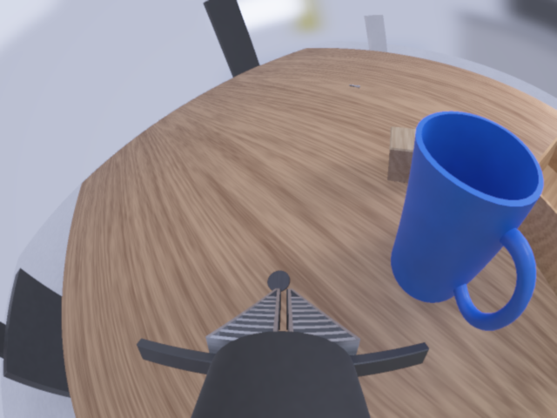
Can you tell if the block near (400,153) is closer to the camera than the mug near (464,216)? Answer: No
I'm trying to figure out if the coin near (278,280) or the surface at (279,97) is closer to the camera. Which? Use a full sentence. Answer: Of the two, the coin near (278,280) and the surface at (279,97), the one nearest the camera is the coin near (278,280).
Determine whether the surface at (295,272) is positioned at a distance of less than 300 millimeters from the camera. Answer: Yes
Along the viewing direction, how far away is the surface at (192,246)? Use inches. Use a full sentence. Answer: The distance from the camera to the surface at (192,246) is 9.1 inches.
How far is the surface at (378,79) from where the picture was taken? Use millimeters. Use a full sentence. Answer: Along the camera's viewing axis, the surface at (378,79) is 399 millimeters out.
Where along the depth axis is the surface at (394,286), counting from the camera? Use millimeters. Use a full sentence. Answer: The distance between the lens and the surface at (394,286) is 148 millimeters.
